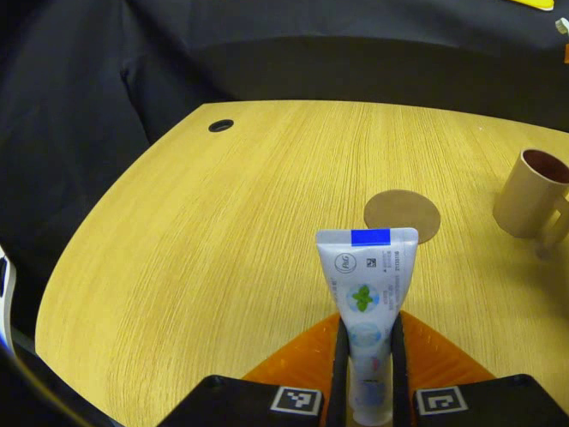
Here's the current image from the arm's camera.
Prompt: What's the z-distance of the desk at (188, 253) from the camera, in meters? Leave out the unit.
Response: 0.339

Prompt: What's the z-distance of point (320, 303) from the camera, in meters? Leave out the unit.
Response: 0.261

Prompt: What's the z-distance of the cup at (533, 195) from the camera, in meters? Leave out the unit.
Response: 0.194

